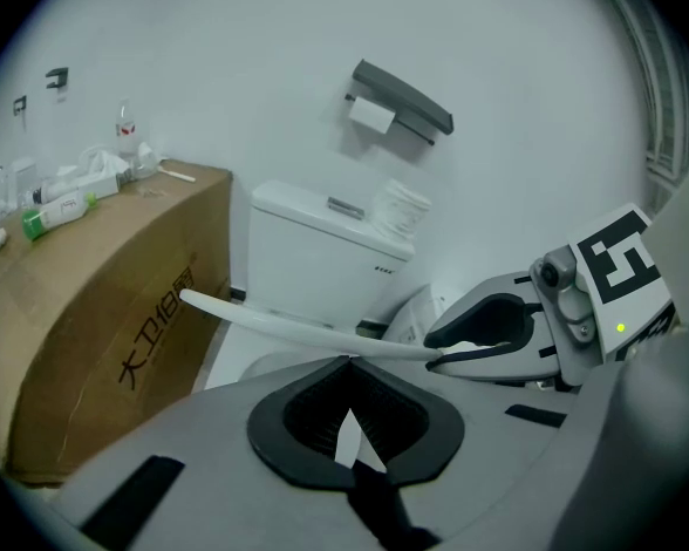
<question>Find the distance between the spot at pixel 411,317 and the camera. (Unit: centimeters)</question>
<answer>73.1 cm</answer>
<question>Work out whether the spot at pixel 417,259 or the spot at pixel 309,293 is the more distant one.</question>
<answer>the spot at pixel 417,259</answer>
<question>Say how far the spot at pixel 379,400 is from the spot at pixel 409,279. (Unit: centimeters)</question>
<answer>76.1 cm</answer>
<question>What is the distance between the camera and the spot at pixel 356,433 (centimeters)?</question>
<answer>32.9 cm</answer>
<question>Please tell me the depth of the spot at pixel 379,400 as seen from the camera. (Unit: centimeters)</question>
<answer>7.4 cm</answer>
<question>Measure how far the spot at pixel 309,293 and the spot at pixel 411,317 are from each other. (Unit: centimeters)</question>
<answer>49.8 cm</answer>
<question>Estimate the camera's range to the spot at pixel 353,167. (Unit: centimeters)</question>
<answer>48.8 cm</answer>
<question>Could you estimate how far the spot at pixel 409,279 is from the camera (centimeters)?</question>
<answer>78.1 cm</answer>
